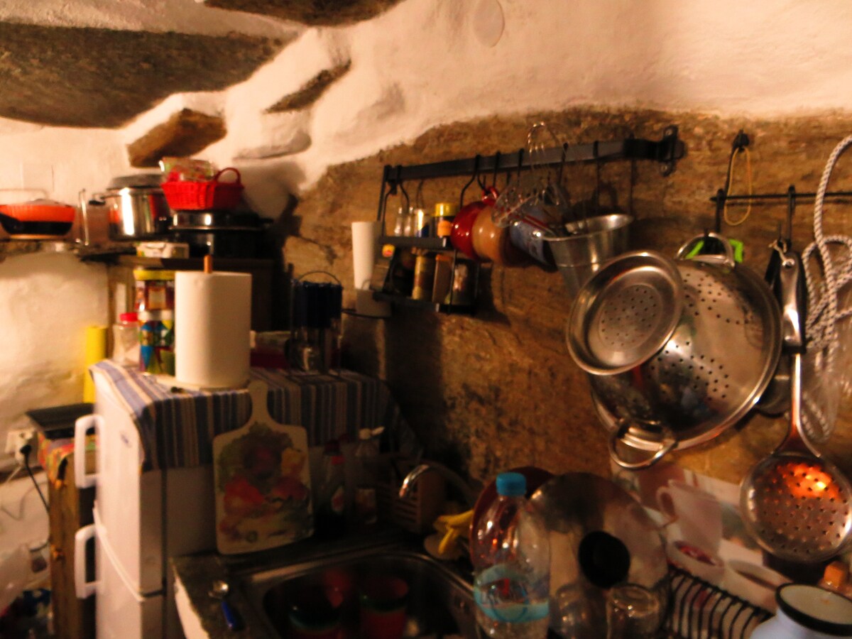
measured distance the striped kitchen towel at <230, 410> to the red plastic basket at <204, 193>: 0.73 m
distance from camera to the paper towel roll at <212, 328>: 1.76 m
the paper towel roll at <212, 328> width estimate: 0.15 m
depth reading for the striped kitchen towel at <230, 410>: 1.75 m
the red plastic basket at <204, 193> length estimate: 0.20 m
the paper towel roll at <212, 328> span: 0.23 m
